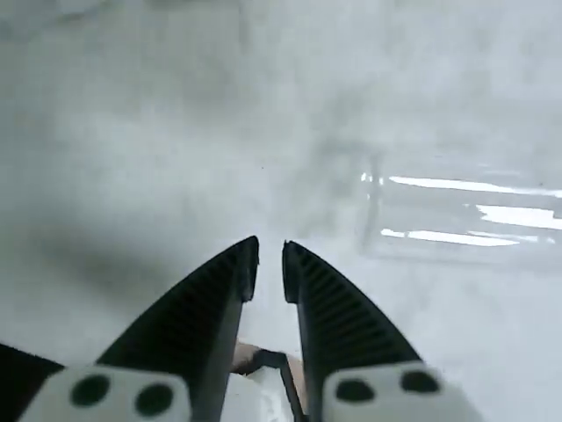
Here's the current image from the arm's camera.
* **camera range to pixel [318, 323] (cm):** 10
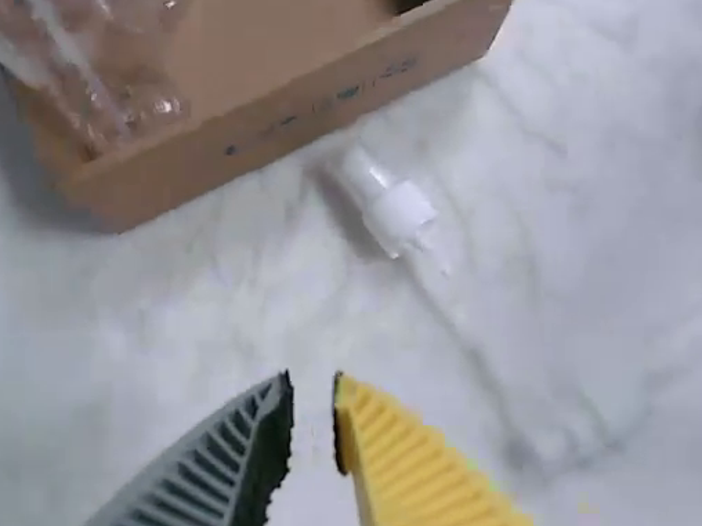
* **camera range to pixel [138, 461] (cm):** 22
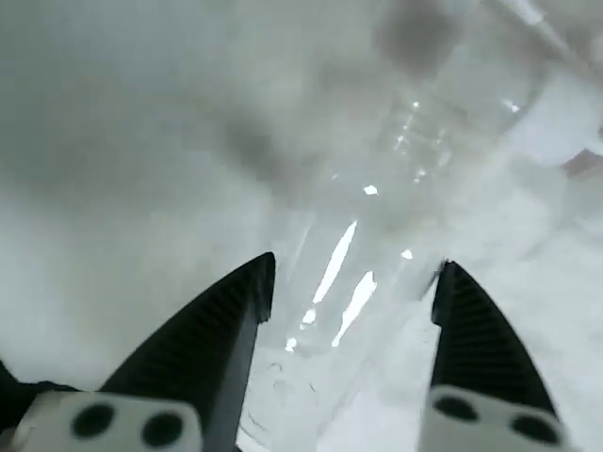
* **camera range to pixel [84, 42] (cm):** 12
